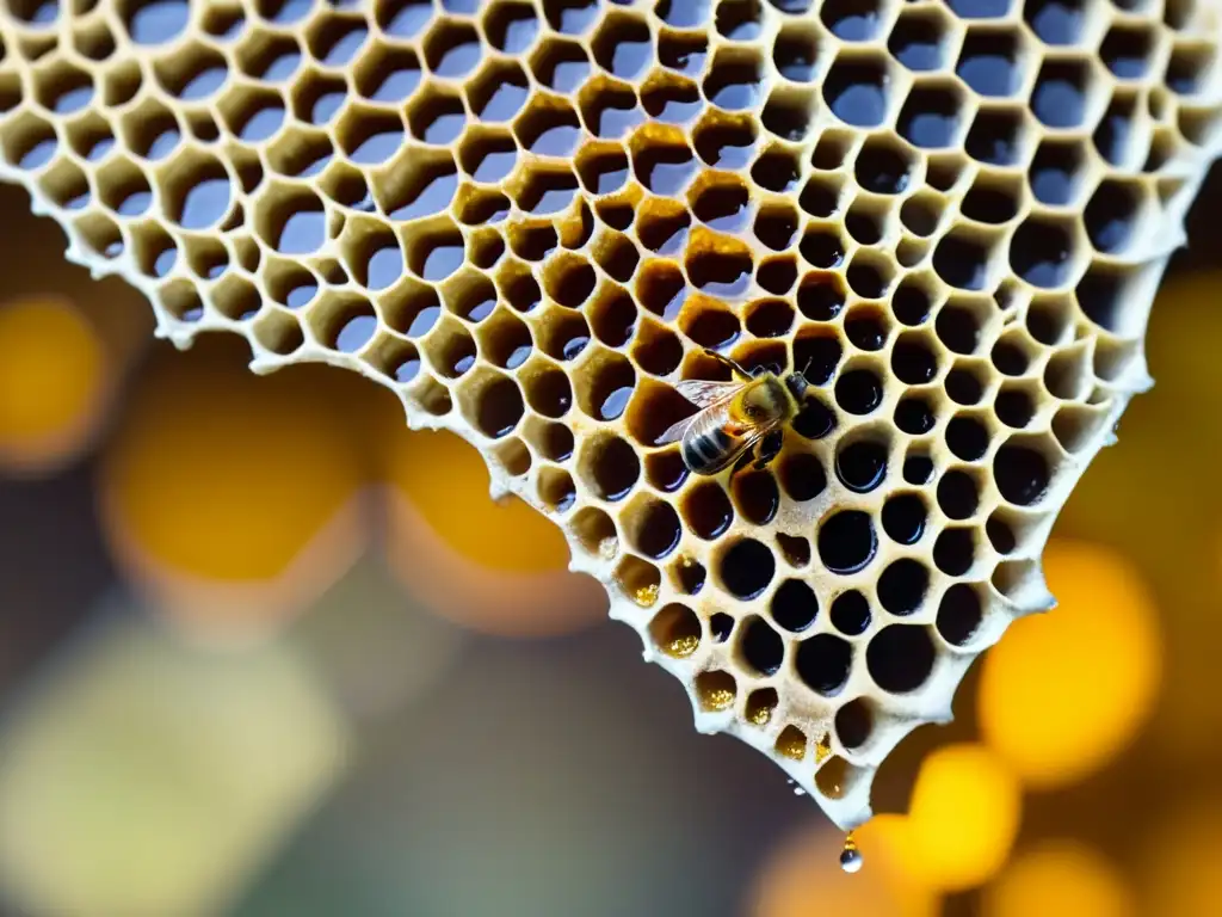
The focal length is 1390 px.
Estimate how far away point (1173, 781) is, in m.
0.12
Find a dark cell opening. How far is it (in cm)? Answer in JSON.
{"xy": [1112, 215], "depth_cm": 11.4}
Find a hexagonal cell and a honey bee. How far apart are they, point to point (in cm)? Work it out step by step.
Hexagonal cell: pixel (858, 88), depth: about 11.4 cm
Honey bee: pixel (735, 417), depth: about 10.1 cm
Offset across the image: about 2.9 cm
Depth offset = 11.4 - 10.1 = 1.3 cm
Straight-line distance = sqrt(offset across the image^2 + depth offset^2) = sqrt(2.9^2 + 1.3^2) = 3.2 cm
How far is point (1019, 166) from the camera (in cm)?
11.1
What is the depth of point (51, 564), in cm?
13.1
